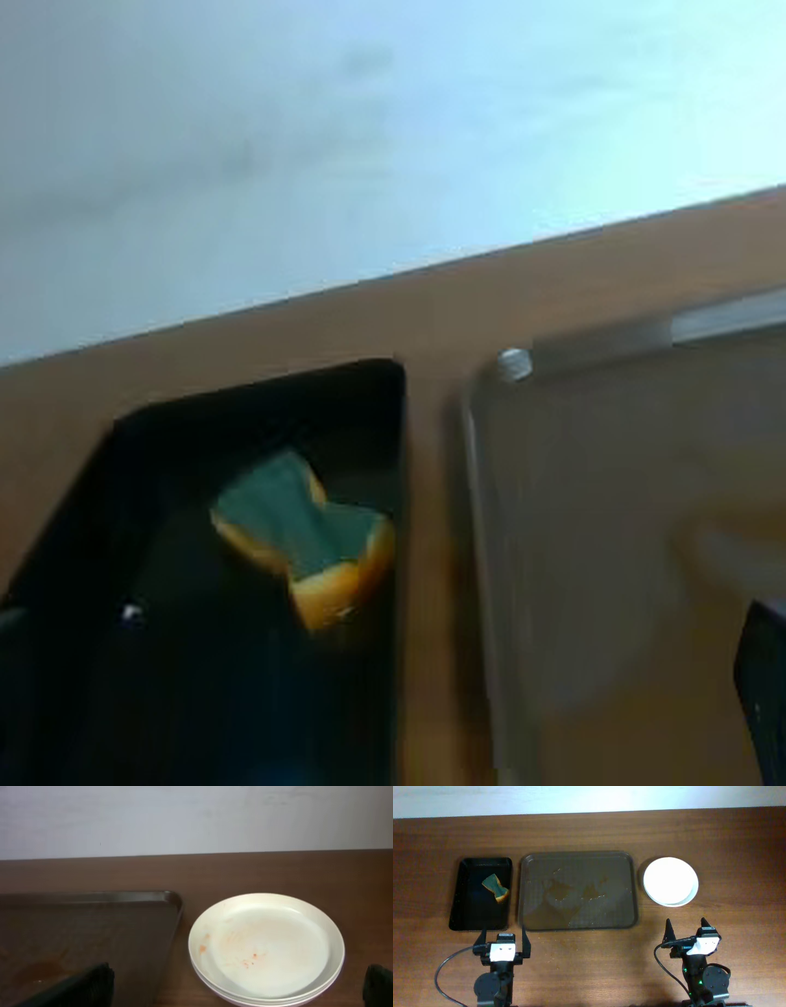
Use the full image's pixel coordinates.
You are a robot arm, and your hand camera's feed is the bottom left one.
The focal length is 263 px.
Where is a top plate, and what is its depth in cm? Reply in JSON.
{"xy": [264, 947], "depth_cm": 33.4}
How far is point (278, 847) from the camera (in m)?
0.628
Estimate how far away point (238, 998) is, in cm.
26.1
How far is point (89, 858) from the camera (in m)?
0.644
